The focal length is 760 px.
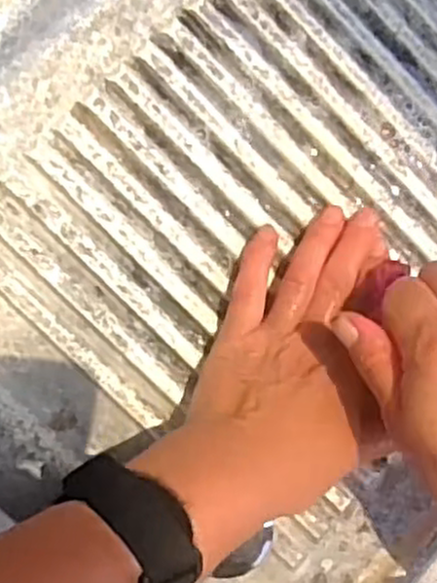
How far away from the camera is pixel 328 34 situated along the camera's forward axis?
1.360ft

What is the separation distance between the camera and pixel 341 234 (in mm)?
393

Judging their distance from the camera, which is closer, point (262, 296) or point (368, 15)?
point (262, 296)

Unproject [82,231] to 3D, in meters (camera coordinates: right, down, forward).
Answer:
(-0.067, -0.029, 0.389)

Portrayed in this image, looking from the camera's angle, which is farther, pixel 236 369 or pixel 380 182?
pixel 380 182

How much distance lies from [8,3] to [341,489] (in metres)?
0.285

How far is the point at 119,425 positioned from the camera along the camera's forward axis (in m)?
0.383

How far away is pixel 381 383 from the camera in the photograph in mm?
326

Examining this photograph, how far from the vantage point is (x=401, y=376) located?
0.318 meters

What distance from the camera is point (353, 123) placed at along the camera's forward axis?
1.348ft

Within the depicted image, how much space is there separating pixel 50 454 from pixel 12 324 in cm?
6.6

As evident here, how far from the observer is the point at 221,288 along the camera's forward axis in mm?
395

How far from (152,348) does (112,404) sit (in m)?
0.034

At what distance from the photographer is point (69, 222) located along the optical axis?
388 mm

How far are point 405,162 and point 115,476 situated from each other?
0.760ft

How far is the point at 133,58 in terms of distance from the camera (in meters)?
0.402

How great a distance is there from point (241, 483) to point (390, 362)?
83mm

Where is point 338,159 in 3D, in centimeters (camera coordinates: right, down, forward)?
(6.5, -7.1, 40.8)

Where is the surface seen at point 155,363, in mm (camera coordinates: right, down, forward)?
(-31, 37, 389)

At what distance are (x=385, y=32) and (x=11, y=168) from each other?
0.699 ft

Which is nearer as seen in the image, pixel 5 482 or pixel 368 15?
pixel 5 482
